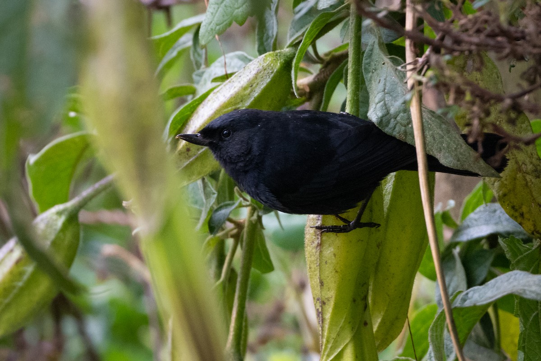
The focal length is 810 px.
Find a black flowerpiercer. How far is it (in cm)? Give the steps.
Location: (311, 157)
Opposite edges: (179, 136), (501, 168)
Size in pixels = sqrt((501 - 179)^2 + (168 - 136)^2) = 324 px
Real size: about 13.2 cm
Distance = focal length * real size / size in pixels = 810 * 13.2 / 324 = 33.0 cm
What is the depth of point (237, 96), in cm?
31.4
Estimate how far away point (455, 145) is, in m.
0.267
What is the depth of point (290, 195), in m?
0.331
